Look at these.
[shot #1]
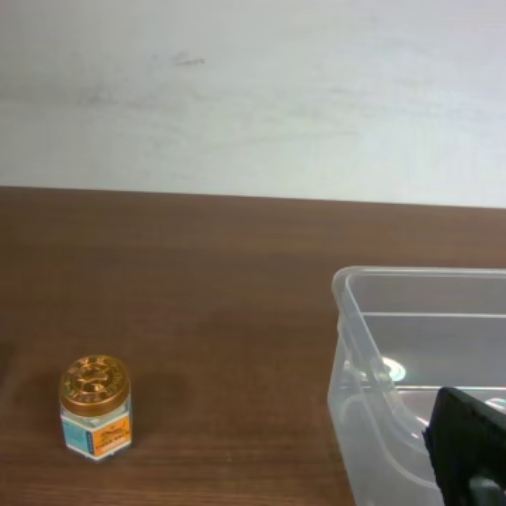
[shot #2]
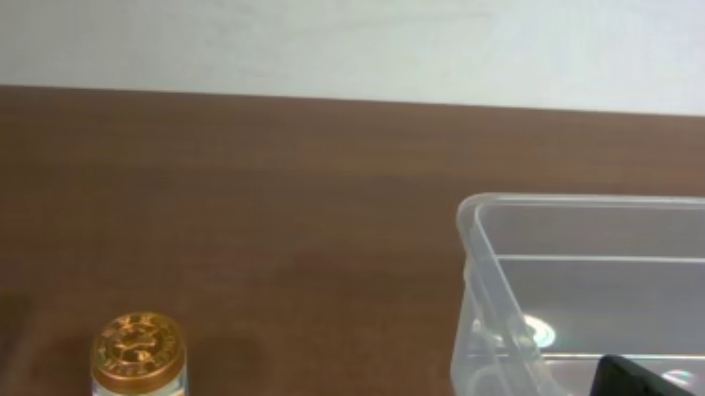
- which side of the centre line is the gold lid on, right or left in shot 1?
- left
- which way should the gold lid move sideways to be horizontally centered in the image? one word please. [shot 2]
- right
